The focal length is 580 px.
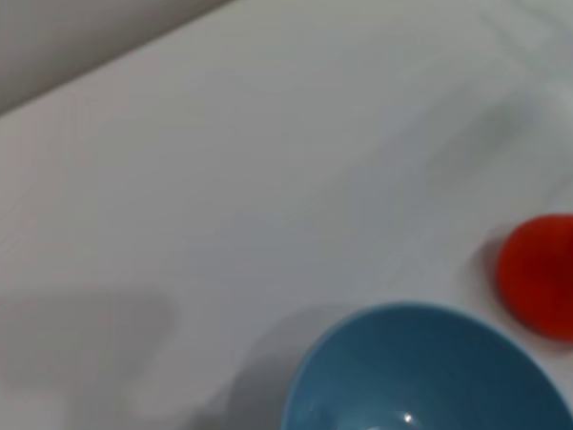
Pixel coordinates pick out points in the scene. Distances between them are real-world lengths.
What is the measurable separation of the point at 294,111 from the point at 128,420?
234mm

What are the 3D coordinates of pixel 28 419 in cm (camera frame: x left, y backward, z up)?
(12.8, -28.8, -10.1)

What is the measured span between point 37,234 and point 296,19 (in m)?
0.261

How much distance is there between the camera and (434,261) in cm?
37.5

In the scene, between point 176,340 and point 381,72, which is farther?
point 381,72

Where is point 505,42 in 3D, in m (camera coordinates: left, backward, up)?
(-0.184, -0.496, 0.145)

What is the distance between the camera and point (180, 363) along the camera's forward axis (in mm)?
314

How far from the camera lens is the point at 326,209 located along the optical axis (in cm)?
38.1

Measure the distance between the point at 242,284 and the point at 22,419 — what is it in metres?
0.133

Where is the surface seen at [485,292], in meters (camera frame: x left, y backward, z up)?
(-0.125, -0.371, -0.049)

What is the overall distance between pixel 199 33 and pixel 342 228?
18.9 cm

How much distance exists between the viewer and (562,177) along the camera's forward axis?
43.1 centimetres

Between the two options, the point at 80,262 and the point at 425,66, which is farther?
the point at 425,66

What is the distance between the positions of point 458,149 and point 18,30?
0.311m

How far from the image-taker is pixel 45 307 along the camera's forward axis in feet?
1.040

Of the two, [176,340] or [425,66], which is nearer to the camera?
[176,340]

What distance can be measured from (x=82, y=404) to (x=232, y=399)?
0.250 feet

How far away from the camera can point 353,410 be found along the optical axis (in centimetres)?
30.4

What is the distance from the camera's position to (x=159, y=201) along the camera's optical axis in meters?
0.362

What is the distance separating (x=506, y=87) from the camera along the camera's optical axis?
1.540ft

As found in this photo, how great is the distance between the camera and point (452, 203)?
0.401 m
